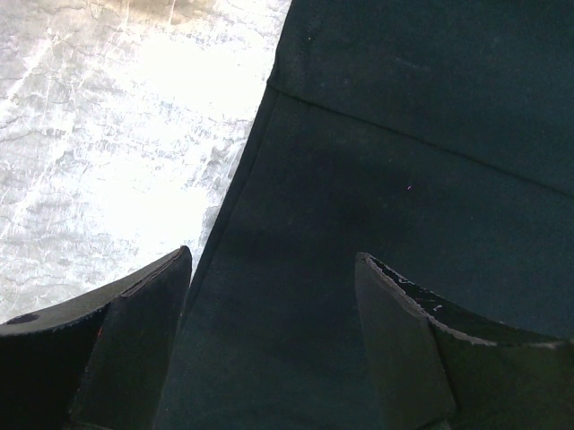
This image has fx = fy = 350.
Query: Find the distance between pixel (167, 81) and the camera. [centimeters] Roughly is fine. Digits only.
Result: 19
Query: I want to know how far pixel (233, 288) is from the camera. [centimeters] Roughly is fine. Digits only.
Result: 22
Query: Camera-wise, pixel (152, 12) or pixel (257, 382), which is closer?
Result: pixel (152, 12)
